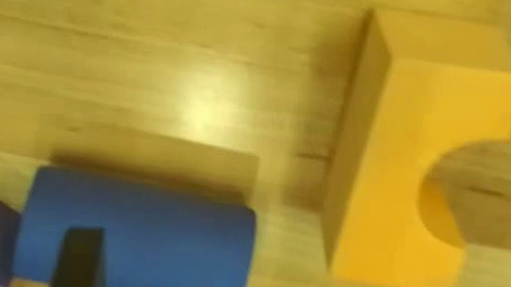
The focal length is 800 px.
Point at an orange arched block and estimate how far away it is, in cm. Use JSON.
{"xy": [392, 164], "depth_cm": 22.2}
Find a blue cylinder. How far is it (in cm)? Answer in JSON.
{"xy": [133, 246], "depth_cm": 24.9}
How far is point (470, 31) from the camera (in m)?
0.234
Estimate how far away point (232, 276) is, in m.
0.252
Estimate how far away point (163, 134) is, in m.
0.271
